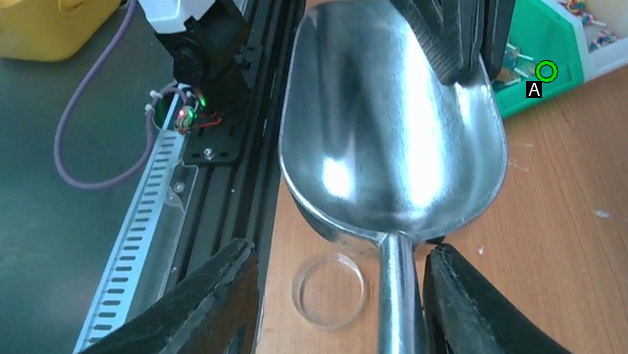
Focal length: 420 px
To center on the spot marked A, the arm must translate right.
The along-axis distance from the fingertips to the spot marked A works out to 362 mm.
